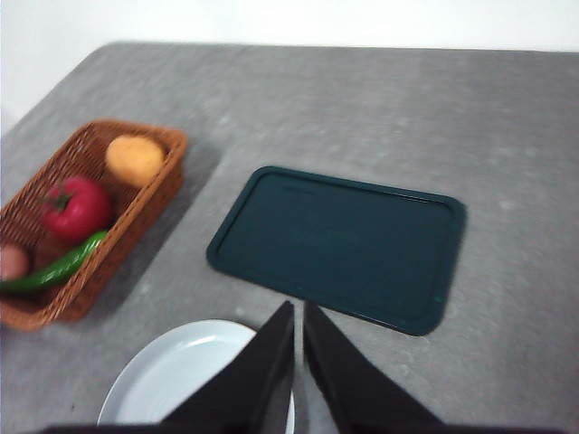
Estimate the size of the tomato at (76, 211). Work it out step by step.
Actual span ≈ 7.3 cm
Endpoints: (61, 184), (90, 234)
Apparent span = √((90 − 61)² + (234 − 184)²) = 58 px
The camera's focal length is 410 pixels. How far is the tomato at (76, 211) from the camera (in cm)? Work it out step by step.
Depth = focal length × actual span / apparent span = 410 × 7.3 / 58 = 51.6 cm
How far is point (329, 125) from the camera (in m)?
0.582
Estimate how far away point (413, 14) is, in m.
0.617
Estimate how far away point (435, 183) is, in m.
0.481
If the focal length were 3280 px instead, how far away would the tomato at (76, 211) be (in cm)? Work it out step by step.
Depth = focal length × actual span / apparent span = 3280 × 7.3 / 58 = 412.8 cm
